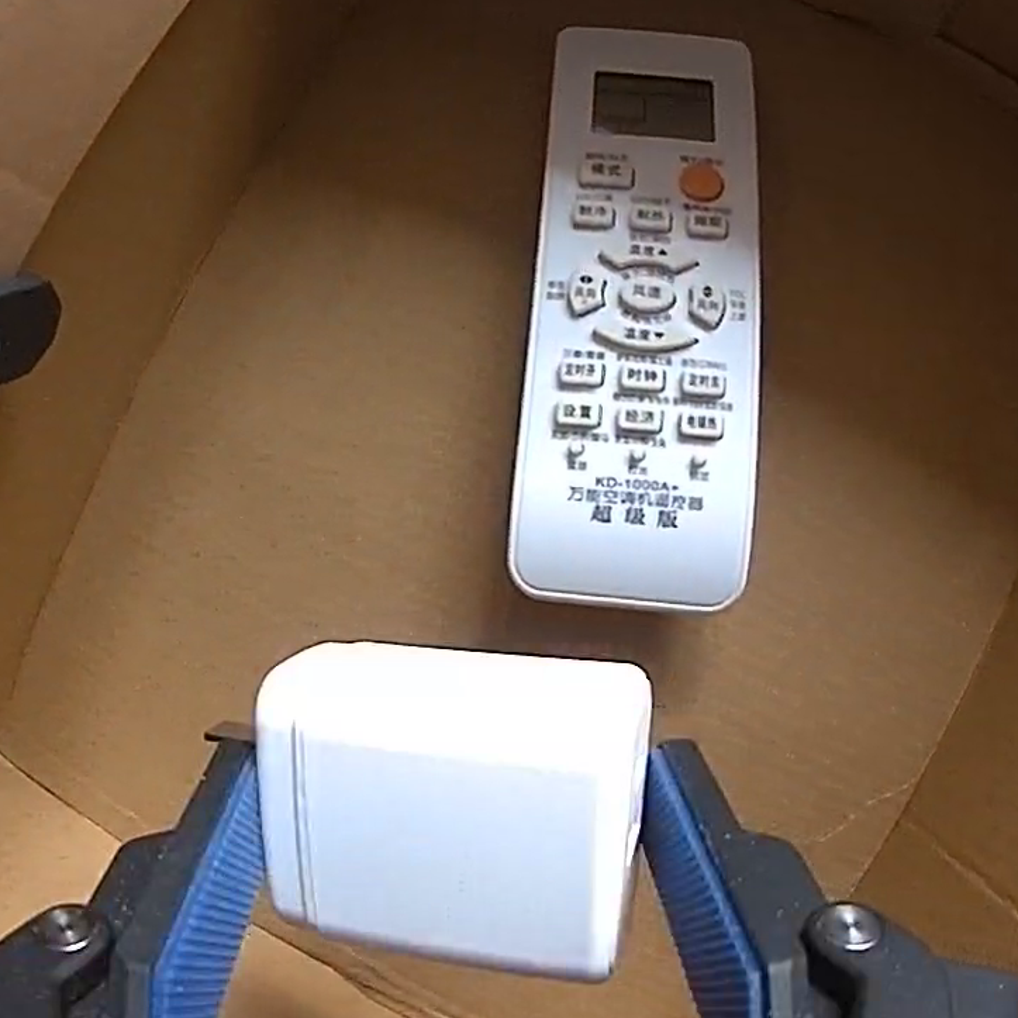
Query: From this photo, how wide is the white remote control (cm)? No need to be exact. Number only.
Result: 5
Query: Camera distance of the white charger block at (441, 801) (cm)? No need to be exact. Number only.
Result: 10
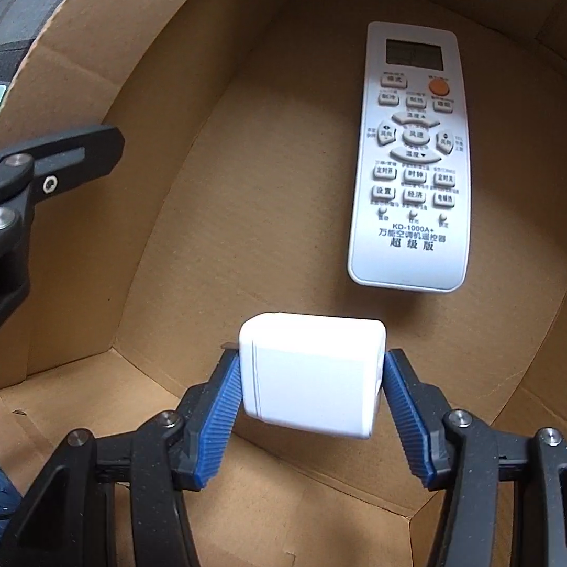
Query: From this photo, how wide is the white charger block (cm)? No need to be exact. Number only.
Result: 5
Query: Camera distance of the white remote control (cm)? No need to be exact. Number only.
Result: 12
